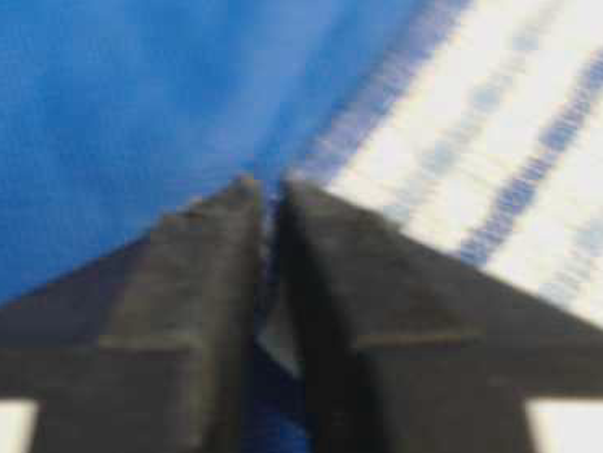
Calculate the distance from point [113, 101] to point [348, 131]. In mm, please.
=> 40mm
How far does the camera sit from point [147, 170]? In mm, please.
=> 159mm
From the camera, how far is point [178, 96]? In mm, please.
=> 162mm
Is point [202, 178] less than 80mm out from the lens? Yes or no?
=> No
Please verify whether the lens is less than 86mm from point [241, 80]. Yes or no?
=> No
Camera-to-point [348, 131] range? In mm, please.
=> 175mm
